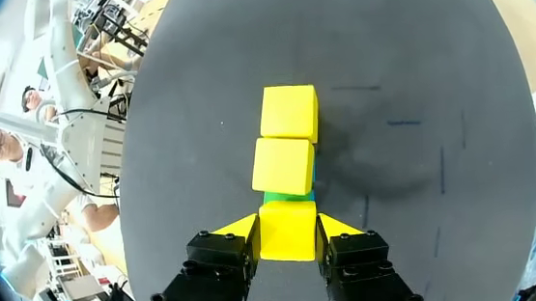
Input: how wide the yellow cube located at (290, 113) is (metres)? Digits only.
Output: 0.032
